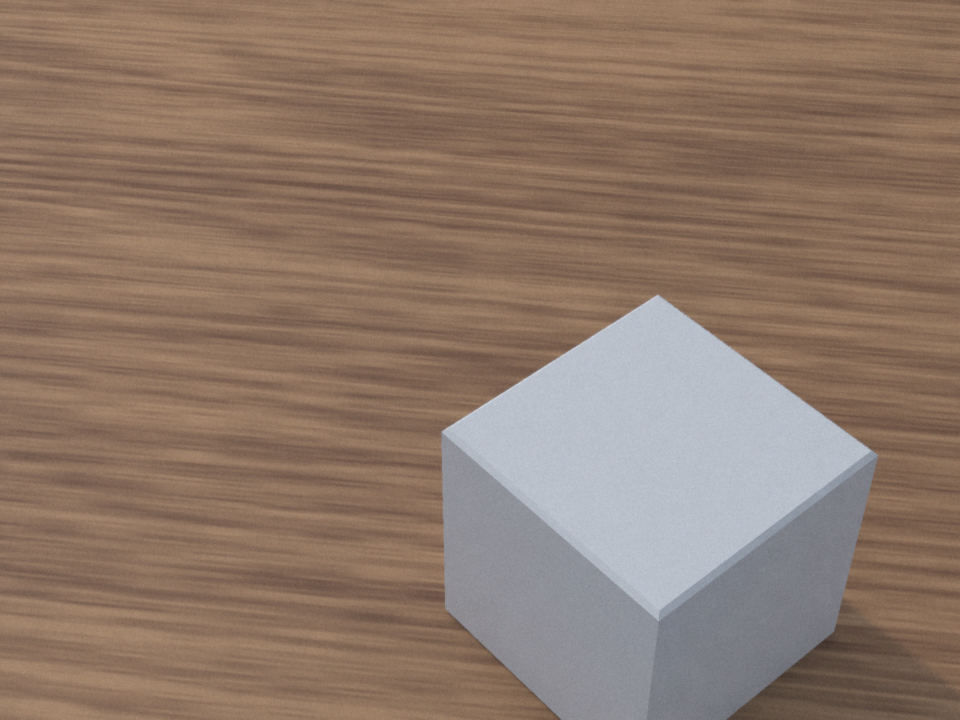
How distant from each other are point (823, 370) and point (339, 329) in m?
0.11

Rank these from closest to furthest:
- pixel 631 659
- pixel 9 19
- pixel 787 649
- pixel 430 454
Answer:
1. pixel 631 659
2. pixel 787 649
3. pixel 430 454
4. pixel 9 19

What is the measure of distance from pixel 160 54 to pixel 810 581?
24.3 centimetres

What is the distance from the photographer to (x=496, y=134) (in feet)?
1.41

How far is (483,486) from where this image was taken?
11.33 inches

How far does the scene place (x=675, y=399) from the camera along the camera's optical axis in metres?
0.29

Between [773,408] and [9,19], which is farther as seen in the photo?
[9,19]

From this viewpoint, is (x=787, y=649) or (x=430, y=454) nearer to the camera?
(x=787, y=649)

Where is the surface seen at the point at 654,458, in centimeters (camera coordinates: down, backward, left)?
(1.6, -28.5, -2.9)

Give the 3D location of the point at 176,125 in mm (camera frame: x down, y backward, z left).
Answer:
(-59, -433, 77)

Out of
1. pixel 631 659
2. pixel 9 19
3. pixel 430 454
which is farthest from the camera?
pixel 9 19

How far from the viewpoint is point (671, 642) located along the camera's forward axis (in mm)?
271

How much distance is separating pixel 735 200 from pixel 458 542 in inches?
5.64

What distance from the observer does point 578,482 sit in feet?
0.92

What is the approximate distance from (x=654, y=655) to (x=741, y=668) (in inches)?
1.42

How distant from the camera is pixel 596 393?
0.29 m

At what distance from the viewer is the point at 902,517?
0.34m

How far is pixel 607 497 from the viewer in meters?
0.28

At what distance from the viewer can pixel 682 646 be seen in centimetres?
27.5

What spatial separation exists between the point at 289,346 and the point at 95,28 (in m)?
0.14

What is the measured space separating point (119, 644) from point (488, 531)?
0.08m

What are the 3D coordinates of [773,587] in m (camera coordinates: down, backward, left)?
(0.038, -0.288, -0.049)

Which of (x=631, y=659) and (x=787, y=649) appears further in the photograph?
(x=787, y=649)
